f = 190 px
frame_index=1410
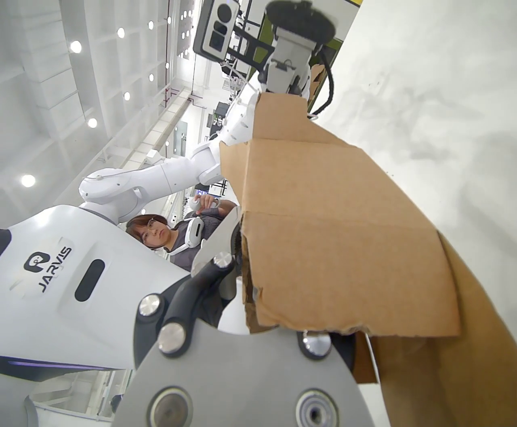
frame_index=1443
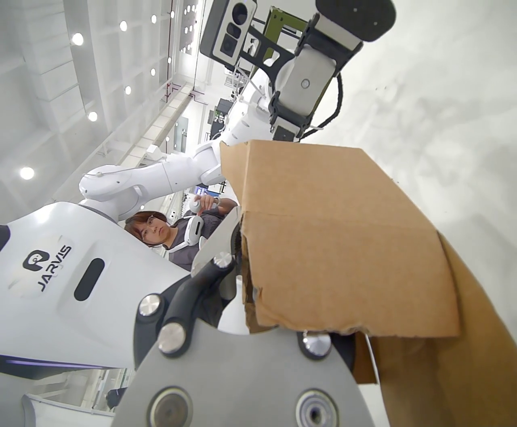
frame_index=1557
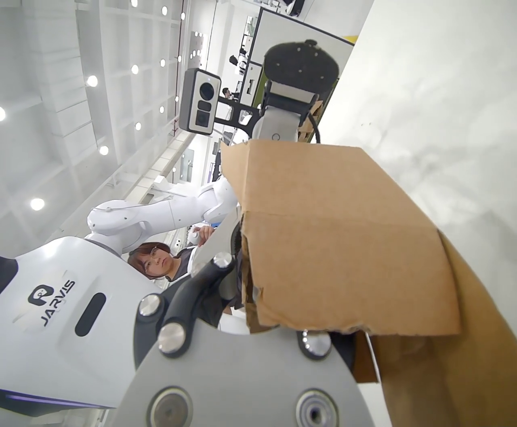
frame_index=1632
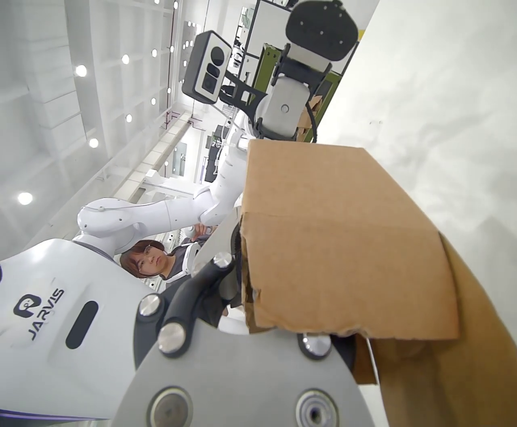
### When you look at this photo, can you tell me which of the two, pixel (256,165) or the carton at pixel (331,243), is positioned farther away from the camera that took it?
pixel (256,165)

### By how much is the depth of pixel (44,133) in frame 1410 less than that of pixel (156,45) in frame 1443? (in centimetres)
177.7

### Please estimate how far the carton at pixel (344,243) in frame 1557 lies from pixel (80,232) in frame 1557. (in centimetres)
589.0

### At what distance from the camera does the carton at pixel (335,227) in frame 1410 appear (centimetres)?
7.1

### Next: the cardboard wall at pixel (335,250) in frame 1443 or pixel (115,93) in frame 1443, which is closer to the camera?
cardboard wall at pixel (335,250) in frame 1443

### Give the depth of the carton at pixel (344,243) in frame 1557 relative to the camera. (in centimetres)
7.0

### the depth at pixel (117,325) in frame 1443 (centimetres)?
30.8

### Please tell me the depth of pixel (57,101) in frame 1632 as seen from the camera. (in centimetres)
366.5

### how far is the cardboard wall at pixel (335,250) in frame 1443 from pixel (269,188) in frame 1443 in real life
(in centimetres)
3.8

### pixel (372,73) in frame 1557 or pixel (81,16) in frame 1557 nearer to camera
pixel (372,73) in frame 1557

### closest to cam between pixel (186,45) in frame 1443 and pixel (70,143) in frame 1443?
pixel (70,143) in frame 1443

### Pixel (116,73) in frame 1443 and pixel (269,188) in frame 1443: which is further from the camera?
pixel (116,73) in frame 1443

